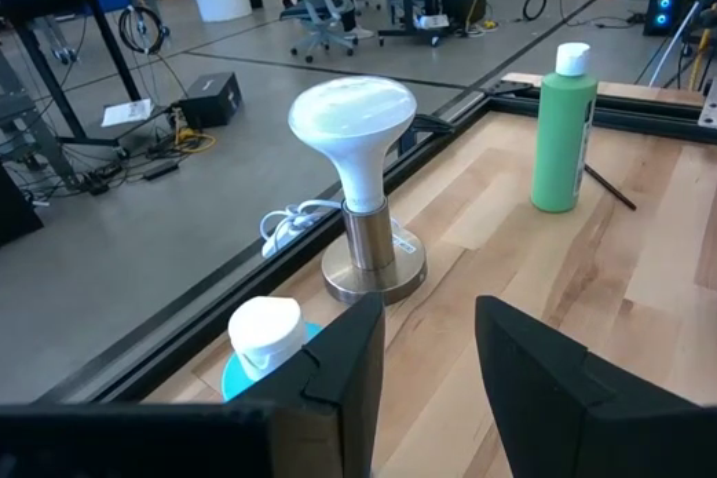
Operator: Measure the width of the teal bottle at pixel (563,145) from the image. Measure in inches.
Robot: 1.8 in
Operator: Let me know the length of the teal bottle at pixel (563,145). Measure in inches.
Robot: 6.4 in
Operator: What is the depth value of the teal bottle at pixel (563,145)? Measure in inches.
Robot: 16.8 in
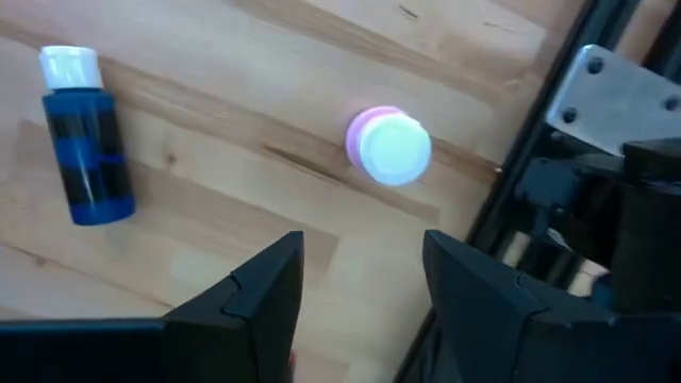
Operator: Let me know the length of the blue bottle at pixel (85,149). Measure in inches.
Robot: 3.9 in
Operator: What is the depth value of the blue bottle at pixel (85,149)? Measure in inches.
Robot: 7.5 in
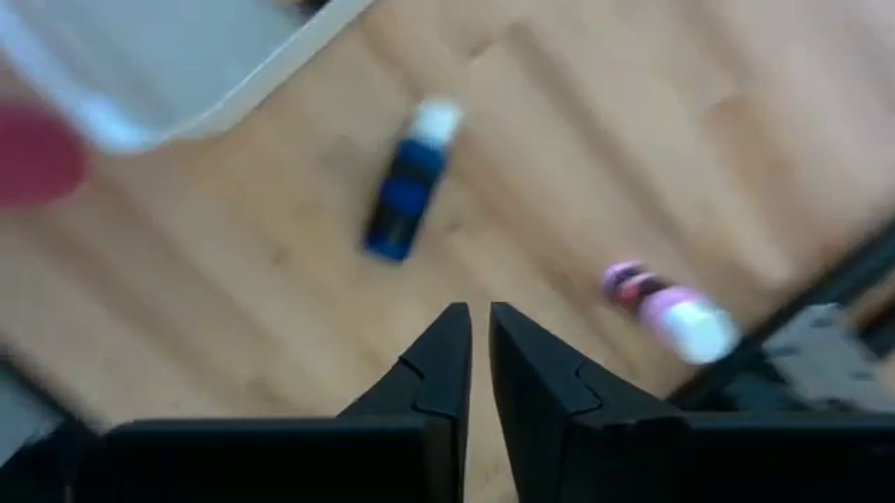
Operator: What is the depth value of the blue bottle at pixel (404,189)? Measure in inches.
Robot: 10.7 in
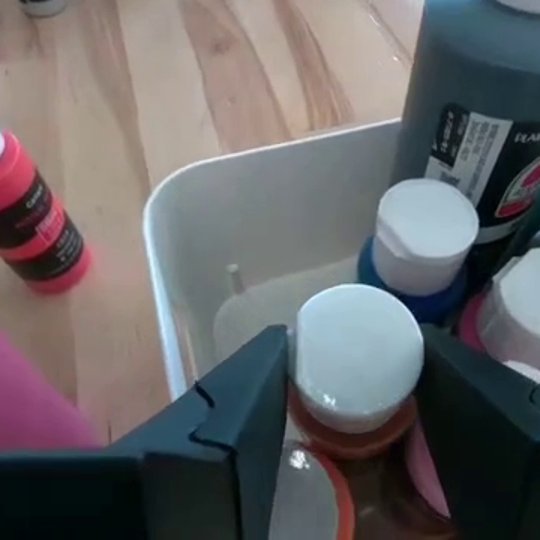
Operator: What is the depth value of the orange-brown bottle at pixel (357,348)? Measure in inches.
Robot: 3.8 in
